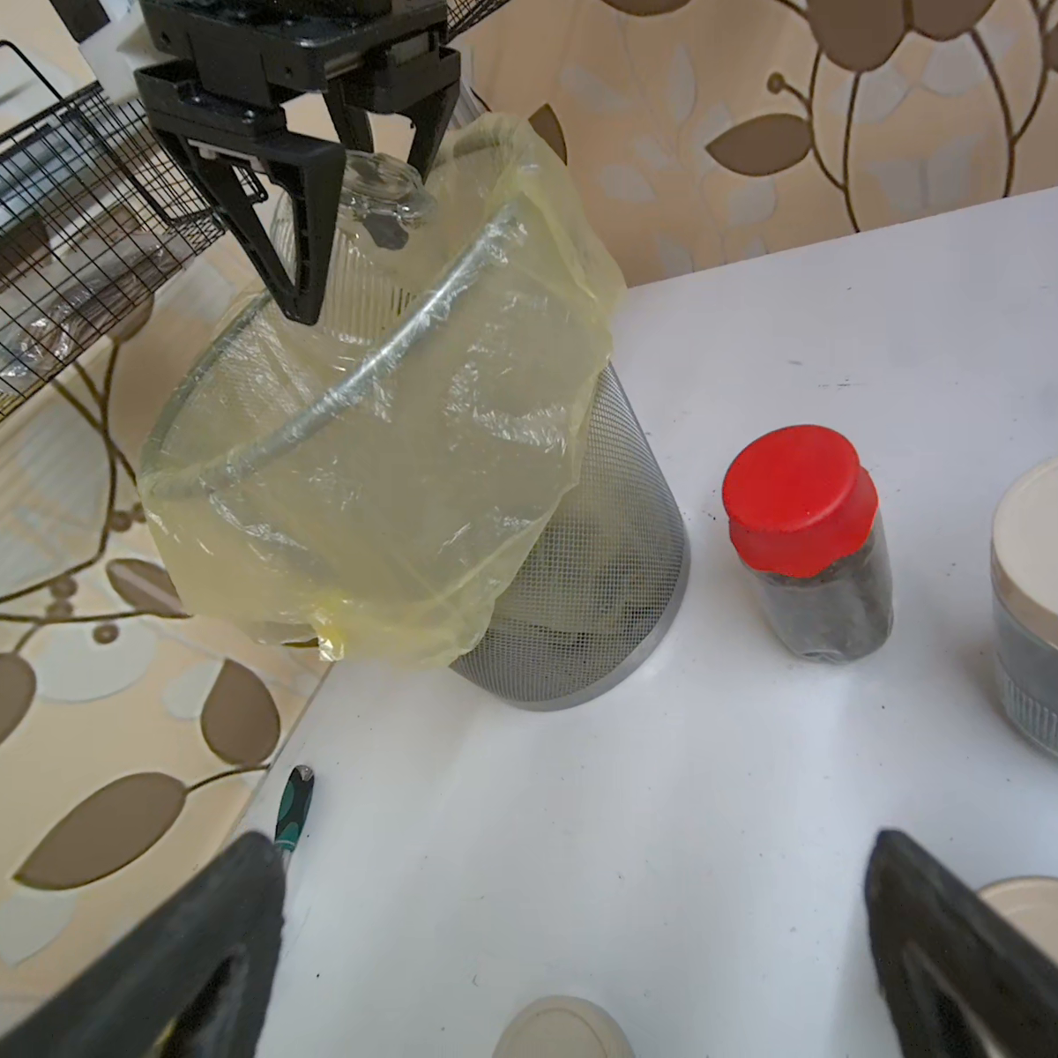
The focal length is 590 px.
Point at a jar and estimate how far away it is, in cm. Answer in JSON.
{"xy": [801, 504], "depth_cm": 27.1}
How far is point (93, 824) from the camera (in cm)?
48.4
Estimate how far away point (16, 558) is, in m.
0.448
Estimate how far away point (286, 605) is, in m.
0.282
